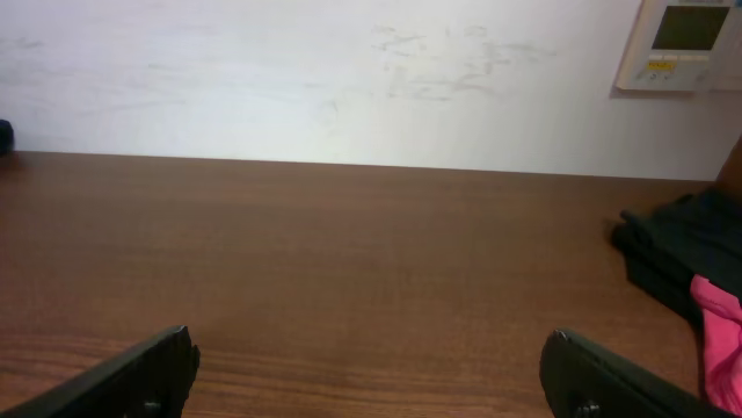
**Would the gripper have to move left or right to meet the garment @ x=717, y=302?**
right

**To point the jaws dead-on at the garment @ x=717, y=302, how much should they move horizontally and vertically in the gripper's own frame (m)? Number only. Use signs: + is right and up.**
[0.31, -0.14]

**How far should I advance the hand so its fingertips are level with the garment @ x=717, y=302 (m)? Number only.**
0.20

